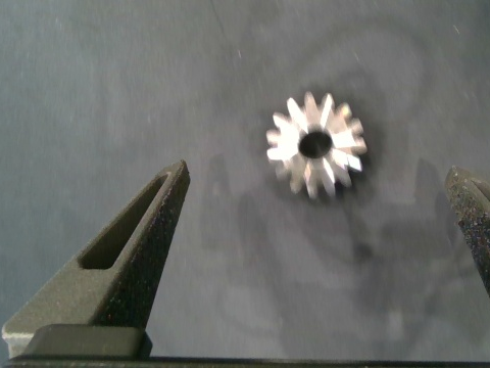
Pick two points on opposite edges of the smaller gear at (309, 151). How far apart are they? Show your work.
Actual size: about 3.9 cm
Opposite edges: (284, 177), (350, 111)
Apparent size = sqrt((350 - 284)^2 + (177 - 111)^2) = 93 px
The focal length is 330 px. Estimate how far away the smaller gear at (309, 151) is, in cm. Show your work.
Distance = focal length * actual size / apparent size = 330 * 3.9 / 93 = 13.8 cm
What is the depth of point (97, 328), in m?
0.062
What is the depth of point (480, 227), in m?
0.100
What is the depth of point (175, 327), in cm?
19.3
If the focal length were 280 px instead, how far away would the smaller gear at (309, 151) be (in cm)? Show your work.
Distance = focal length * actual size / apparent size = 280 * 3.9 / 93 = 11.7 cm
